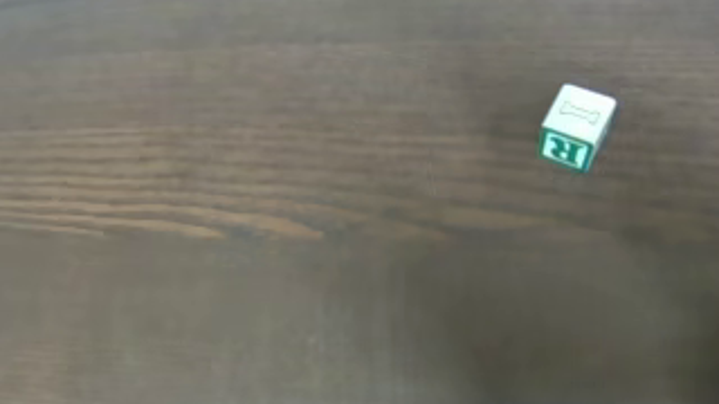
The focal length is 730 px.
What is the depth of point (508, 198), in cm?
41.0
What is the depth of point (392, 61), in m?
0.460
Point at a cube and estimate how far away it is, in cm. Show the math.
Position in the image: (580, 117)
Edge pixels: (561, 162), (589, 91)
Size in the image = √((589 − 561)² + (162 − 91)²) = 76 px
Physical size ≈ 3.9 cm
Distance from the camera = focal length × physical size / size in the image = 730 × 3.9 / 76 = 37.5 cm
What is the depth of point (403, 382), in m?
0.385
